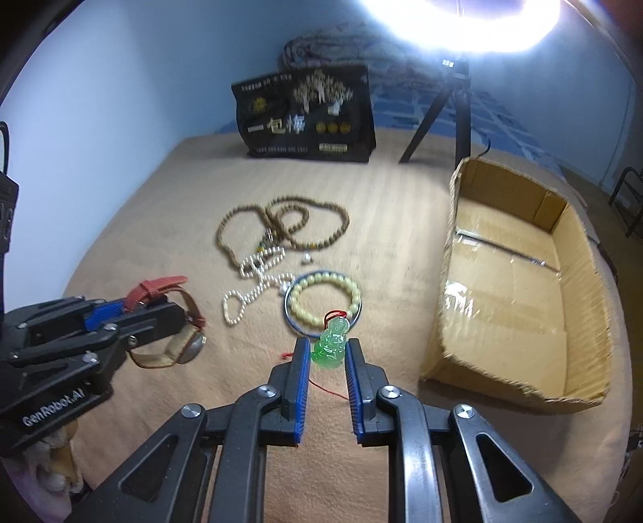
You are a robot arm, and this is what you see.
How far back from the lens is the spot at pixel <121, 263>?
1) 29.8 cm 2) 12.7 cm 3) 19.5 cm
1)

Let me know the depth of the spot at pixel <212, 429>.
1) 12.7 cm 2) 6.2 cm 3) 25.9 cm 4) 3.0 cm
2)

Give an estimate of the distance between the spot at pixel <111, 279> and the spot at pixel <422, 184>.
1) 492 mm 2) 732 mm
1)

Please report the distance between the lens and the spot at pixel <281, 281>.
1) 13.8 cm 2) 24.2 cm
2)

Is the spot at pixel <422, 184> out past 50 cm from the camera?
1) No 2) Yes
1)

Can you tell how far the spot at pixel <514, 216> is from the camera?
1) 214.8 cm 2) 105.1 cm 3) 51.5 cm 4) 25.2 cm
4)

